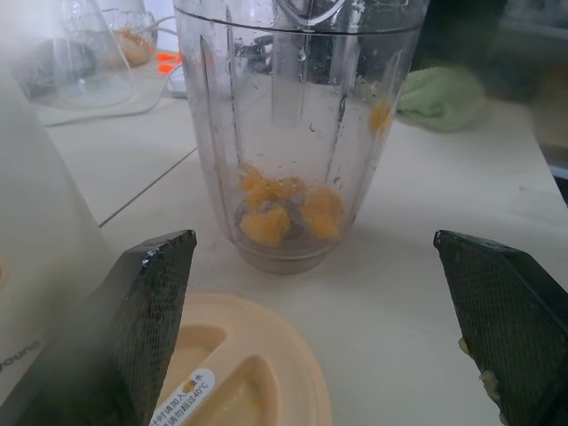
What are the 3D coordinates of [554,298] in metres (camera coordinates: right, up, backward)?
(0.049, -0.016, -0.062)

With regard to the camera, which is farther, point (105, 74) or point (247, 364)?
point (105, 74)

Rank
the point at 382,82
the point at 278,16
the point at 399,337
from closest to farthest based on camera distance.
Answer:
1. the point at 278,16
2. the point at 382,82
3. the point at 399,337

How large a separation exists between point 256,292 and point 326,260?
2.35 inches

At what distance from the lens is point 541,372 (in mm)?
61

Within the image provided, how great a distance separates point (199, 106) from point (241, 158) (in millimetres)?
33

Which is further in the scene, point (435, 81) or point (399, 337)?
point (435, 81)

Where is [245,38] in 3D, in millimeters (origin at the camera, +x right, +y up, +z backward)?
(-15, 69, -137)

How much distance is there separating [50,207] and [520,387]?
0.594 ft

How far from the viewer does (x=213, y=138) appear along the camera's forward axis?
0.181m

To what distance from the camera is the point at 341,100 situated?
0.160 metres

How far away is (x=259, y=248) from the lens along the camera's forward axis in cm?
22.3

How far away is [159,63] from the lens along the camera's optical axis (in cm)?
58.4

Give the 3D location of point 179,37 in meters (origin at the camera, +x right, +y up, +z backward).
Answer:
(-0.048, 0.081, -0.160)

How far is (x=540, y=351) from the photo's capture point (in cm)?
6.1

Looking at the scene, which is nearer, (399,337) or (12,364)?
(12,364)

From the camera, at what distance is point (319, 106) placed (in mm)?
158

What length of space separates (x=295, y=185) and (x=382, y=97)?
0.206ft

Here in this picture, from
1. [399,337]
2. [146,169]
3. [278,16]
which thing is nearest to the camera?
[278,16]

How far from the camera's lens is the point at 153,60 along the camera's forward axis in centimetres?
59.1

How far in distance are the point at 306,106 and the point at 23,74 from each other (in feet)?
1.546

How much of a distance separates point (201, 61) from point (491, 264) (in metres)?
0.140

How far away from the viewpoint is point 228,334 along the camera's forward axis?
6.92 inches
